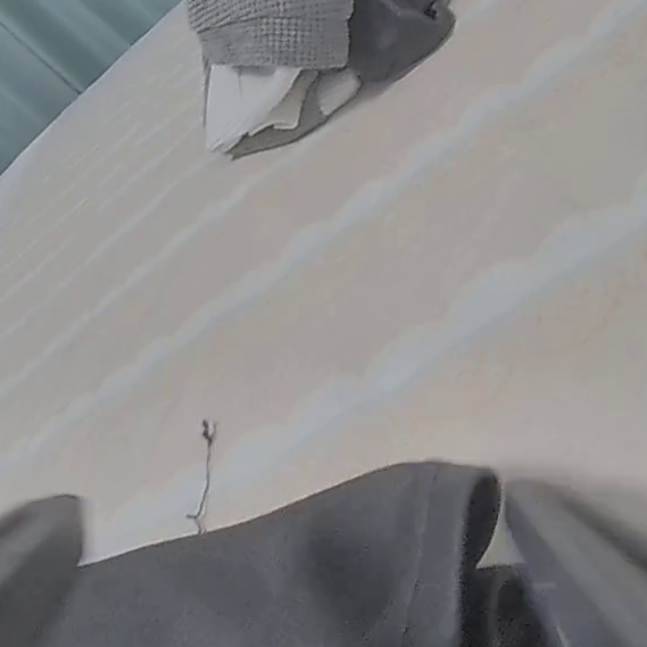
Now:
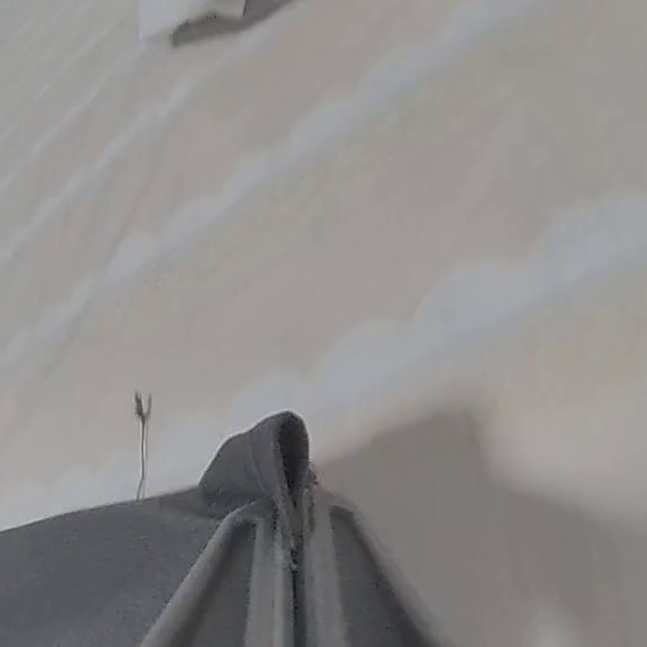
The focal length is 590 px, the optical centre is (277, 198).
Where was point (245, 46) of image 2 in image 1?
[298, 151]
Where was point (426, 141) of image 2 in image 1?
[452, 196]
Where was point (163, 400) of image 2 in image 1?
[228, 422]
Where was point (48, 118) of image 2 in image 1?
[111, 226]
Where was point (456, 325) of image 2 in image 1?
[481, 315]
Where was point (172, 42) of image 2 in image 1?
[233, 153]
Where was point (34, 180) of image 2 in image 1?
[98, 275]
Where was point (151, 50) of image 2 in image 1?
[215, 160]
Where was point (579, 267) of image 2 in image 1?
[572, 258]
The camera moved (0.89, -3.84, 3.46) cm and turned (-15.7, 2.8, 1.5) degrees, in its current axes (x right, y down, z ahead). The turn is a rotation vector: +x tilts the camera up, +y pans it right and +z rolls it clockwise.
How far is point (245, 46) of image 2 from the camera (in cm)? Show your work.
Match in image 1: (298, 151)
Lens distortion: small
Corrected for the turn = (298, 151) rotated by (15.7, -2.8, -1.5) degrees = (266, -20)
Shift in y = -20 − 46 = -66 px
Pixels from centre = -20 − 198 = -218 px
Depth = (focal length × move down − pixels from centre × move ahead) ÷ shift = (590 × (-3.84) − (-218) × 3.46) ÷ (-66) = (-2265.6 − (-754.28)) ÷ (-66) = -1511.32 ÷ (-66) = 22.9 cm
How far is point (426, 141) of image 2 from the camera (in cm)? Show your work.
Match in image 1: (452, 196)
Lens distortion: small
Corrected for the turn = (452, 196) rotated by (15.7, -2.8, -1.5) degrees = (425, 27)
Shift in y = 27 − 141 = -114 px
Pixels from centre = 27 − 198 = -171 px
Depth = (focal length × move down − pixels from centre × move ahead) ÷ shift = (590 × (-3.84) − (-171) × 3.46) ÷ (-114) = (-2265.6 − (-591.66)) ÷ (-114) = -1673.94 ÷ (-114) = 14.7 cm
